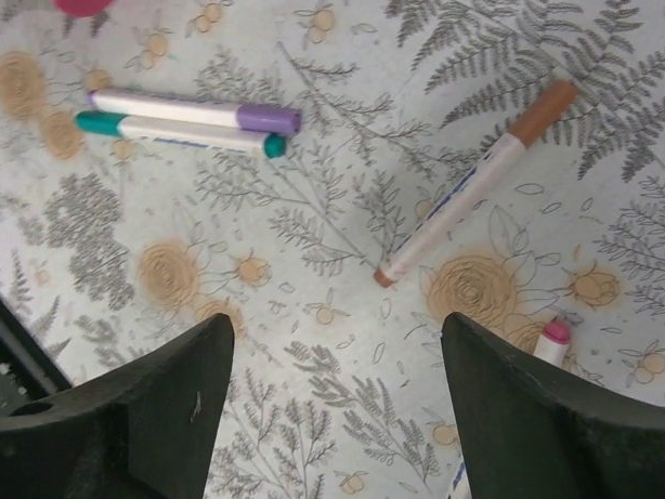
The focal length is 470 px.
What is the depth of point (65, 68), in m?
0.270
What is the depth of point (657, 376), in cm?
21.8
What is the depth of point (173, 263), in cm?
27.3
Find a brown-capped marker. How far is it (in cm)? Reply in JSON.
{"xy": [476, 185], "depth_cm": 21.4}
